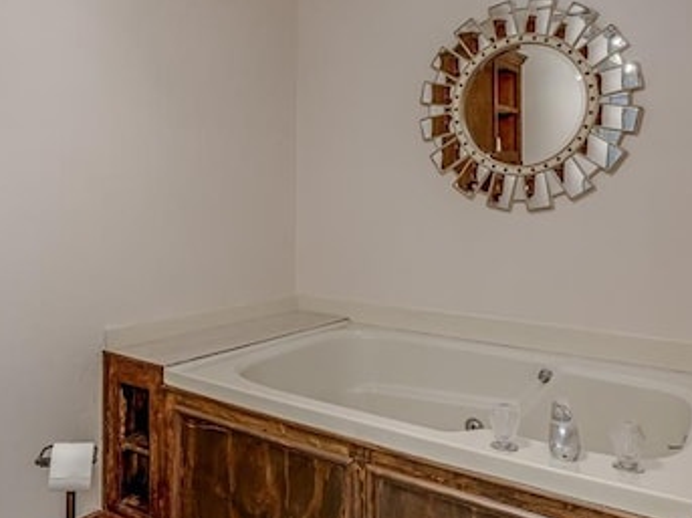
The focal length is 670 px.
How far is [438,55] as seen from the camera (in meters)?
2.96

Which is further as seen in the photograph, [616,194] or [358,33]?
[358,33]

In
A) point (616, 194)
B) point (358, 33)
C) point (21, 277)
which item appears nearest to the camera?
point (21, 277)

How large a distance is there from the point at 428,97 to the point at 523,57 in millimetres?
435

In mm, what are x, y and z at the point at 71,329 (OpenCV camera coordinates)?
(-1006, 257, 2399)

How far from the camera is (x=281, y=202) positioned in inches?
133

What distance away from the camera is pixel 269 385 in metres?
2.65

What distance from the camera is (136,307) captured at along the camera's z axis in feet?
8.68

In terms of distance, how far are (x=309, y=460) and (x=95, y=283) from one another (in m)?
1.07

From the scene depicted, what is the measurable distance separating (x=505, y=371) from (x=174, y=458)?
1320 mm

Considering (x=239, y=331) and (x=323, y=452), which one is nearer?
(x=323, y=452)

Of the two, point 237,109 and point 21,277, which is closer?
point 21,277

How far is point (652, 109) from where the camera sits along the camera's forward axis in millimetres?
2516

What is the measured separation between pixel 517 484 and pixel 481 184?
4.89 ft

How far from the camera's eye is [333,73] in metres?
3.28

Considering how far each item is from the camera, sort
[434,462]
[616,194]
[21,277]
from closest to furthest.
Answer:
[434,462] < [21,277] < [616,194]

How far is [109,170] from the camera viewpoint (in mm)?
2497

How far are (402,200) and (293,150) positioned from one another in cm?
67

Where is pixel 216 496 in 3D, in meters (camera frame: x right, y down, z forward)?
(-0.43, 0.78, 2.25)

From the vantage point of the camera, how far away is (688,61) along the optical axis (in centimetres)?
244

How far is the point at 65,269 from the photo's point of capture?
2363 mm

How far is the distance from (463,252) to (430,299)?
269mm

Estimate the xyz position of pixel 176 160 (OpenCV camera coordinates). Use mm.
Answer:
(-721, -420, 2769)
